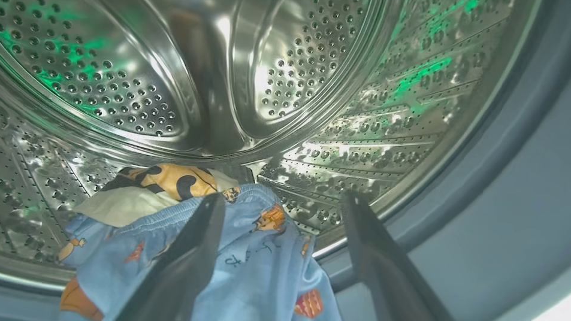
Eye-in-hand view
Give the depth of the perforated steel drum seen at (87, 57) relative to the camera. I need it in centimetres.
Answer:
32.7 centimetres
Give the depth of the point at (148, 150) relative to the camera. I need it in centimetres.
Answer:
40.3 centimetres
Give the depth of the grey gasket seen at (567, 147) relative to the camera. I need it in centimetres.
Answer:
10.4 centimetres
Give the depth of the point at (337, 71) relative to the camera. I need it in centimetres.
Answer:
38.8 centimetres
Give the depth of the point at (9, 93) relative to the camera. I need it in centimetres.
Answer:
31.3 centimetres
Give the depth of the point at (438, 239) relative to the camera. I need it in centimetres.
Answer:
14.6 centimetres
